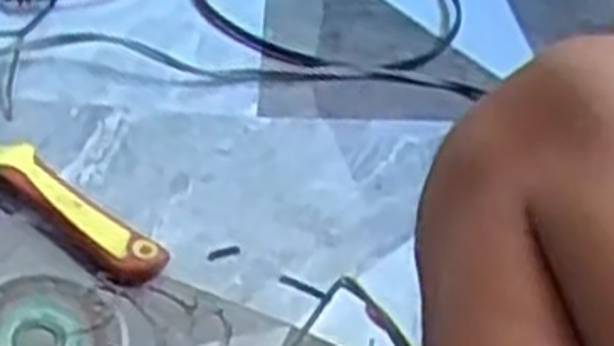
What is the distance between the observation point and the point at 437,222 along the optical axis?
0.489 metres

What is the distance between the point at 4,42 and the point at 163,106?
0.107 meters

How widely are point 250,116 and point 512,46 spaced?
194 mm

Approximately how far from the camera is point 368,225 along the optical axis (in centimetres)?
72.1

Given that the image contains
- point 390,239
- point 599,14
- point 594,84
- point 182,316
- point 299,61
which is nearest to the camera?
point 594,84

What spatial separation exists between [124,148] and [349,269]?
5.92 inches

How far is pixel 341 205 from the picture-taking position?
718mm

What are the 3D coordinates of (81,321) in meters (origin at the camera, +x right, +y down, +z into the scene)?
(-0.120, 0.079, 0.631)

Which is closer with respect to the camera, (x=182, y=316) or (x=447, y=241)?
(x=447, y=241)

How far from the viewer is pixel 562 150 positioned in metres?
0.478

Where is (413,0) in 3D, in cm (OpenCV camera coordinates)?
(7.3, -11.8, 84.4)

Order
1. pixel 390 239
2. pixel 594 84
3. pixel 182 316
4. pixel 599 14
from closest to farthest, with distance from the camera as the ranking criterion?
pixel 594 84
pixel 182 316
pixel 390 239
pixel 599 14

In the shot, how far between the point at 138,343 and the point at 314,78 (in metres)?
0.246

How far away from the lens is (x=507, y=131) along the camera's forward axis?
49.2 centimetres

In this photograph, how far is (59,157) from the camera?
2.349 ft

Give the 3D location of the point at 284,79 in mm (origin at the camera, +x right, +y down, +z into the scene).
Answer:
(-15, -60, 781)

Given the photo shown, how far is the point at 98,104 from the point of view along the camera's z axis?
0.744 meters

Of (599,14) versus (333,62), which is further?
(599,14)

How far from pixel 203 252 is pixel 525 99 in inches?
9.69

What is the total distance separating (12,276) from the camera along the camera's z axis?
64.7 centimetres

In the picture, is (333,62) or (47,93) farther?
(333,62)

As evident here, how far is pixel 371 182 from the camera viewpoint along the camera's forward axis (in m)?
0.738

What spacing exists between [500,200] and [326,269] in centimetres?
21.7
